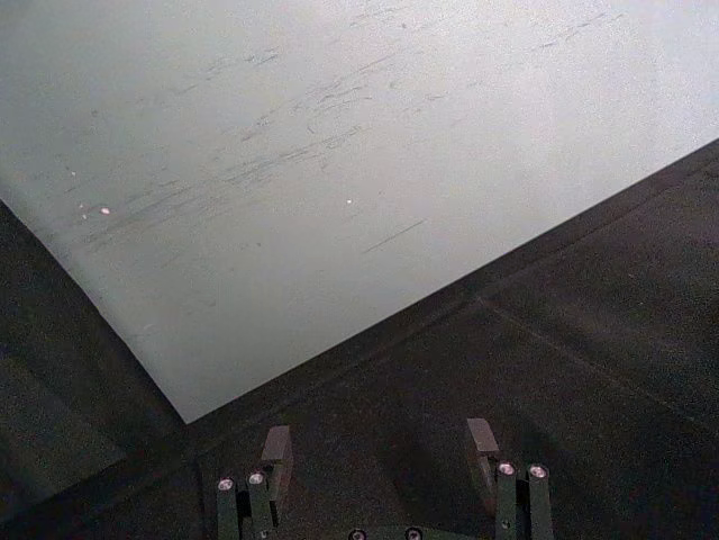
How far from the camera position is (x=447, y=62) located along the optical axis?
704 mm

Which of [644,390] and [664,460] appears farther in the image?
[644,390]

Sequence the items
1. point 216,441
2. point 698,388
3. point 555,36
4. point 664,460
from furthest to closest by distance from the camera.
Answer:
point 555,36, point 216,441, point 698,388, point 664,460

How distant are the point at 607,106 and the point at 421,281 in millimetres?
488

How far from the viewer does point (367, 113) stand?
2.254 ft

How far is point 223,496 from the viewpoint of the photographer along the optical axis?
14.2 cm

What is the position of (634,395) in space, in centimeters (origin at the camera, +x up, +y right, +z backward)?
(-9.0, 18.7, -30.1)

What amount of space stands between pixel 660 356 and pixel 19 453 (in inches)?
26.29

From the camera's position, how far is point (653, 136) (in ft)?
2.950

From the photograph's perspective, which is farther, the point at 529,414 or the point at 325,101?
the point at 325,101

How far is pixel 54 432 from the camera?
0.555 metres

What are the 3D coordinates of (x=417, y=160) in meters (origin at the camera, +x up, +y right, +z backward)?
(0.172, 0.093, -0.739)

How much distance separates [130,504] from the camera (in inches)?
13.88

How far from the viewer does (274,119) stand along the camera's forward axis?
64.5 cm

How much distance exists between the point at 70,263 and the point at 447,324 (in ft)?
1.749

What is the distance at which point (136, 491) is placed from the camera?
0.364m

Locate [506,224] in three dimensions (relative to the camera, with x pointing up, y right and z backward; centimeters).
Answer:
(7.4, 27.5, -84.0)

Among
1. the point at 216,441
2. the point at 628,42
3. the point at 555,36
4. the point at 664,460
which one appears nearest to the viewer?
the point at 664,460

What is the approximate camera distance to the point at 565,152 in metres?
0.835

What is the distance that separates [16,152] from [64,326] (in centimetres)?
23.0

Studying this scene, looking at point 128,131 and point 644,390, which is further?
point 128,131

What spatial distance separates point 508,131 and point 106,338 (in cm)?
72.2

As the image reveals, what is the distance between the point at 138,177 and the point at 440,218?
485 mm
